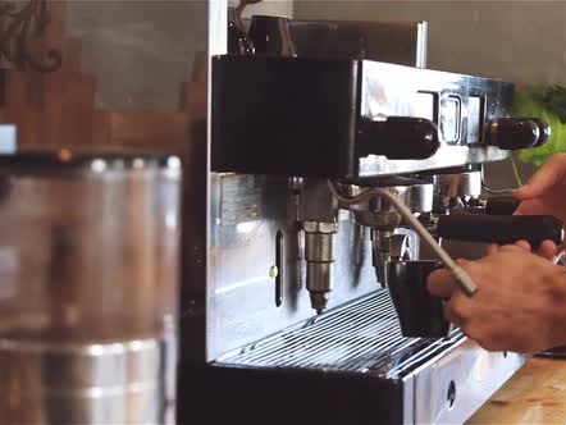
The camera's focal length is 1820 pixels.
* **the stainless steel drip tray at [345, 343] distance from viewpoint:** 2.35 m
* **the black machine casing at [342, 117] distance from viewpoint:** 2.13 m
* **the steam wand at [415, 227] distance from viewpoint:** 1.99 m
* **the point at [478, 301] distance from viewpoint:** 2.11 m
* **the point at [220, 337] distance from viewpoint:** 2.20 m
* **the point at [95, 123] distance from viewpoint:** 2.08 m
